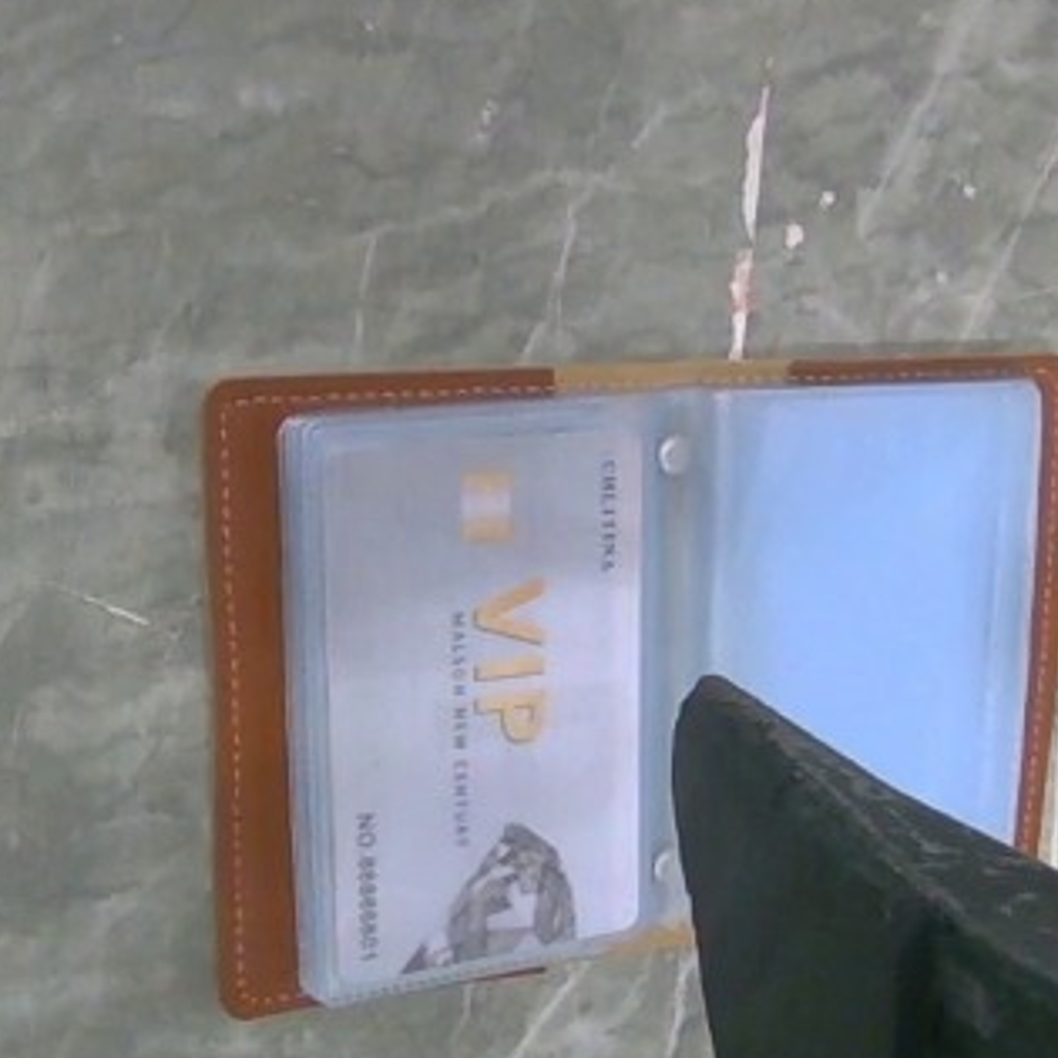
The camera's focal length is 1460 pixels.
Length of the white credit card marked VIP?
I'd guess 86 mm.
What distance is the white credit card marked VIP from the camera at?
Roughly 227 mm.
